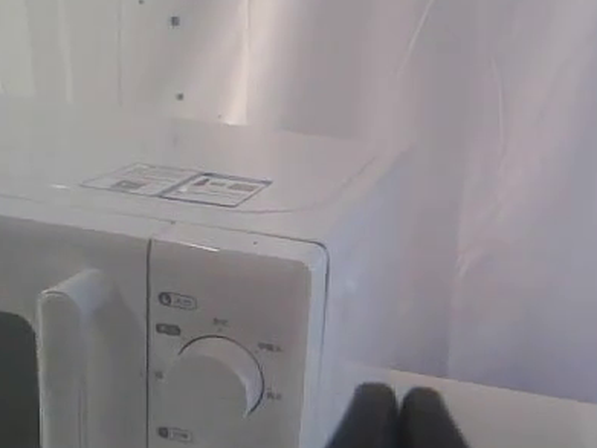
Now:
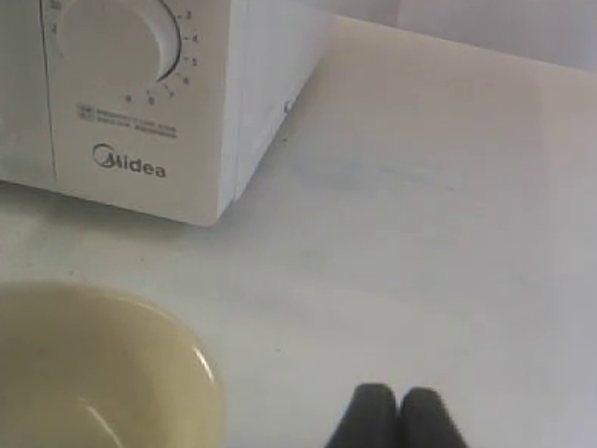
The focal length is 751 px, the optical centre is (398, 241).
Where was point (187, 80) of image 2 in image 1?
out of view
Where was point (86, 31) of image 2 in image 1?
out of view
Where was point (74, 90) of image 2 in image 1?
out of view
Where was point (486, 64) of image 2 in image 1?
[529, 413]
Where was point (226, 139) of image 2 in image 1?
out of view
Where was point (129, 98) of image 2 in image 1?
out of view
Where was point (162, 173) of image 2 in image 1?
out of view
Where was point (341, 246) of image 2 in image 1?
out of view
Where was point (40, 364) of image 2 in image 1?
out of view
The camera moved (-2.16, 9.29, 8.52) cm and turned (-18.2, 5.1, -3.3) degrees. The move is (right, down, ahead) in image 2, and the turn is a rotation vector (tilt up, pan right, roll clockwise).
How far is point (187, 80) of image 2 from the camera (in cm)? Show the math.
Match in image 1: out of view, so can't triangulate
Depth ≈ 33.9 cm
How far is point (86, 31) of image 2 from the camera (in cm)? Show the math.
Match in image 1: out of view, so can't triangulate
Depth ≈ 31.4 cm
